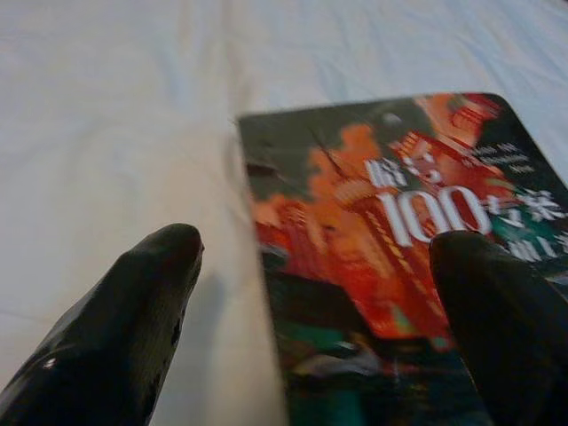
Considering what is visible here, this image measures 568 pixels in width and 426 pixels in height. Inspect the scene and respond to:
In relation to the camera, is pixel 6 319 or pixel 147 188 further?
pixel 147 188

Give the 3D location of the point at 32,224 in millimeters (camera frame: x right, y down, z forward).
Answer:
(-105, 4, 146)

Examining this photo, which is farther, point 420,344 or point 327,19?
point 327,19

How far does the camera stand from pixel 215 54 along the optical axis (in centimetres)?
22.7

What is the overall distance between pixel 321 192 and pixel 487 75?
163 millimetres

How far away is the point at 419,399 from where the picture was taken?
110mm

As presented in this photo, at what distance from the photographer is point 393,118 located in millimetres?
177

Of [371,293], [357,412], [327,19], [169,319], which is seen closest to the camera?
[169,319]

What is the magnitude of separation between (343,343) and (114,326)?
8.0cm

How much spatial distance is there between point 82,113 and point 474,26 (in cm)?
27.6

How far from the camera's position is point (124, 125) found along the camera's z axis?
0.602ft

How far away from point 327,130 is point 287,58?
8.6 centimetres

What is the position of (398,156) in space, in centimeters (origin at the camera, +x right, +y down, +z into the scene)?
(5.1, -2.7, 16.5)

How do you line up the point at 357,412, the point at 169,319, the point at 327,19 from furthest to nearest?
the point at 327,19
the point at 357,412
the point at 169,319

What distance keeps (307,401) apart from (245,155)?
10.1 cm

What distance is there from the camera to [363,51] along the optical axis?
0.24 metres

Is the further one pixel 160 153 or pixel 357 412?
pixel 160 153

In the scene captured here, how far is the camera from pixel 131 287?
2.59 inches

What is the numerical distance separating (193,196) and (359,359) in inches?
3.80

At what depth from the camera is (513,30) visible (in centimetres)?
26.9

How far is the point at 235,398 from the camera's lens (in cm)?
11.7

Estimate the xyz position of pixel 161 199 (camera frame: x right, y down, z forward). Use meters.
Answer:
(-0.056, -0.007, 0.159)

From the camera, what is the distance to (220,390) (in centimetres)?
11.8
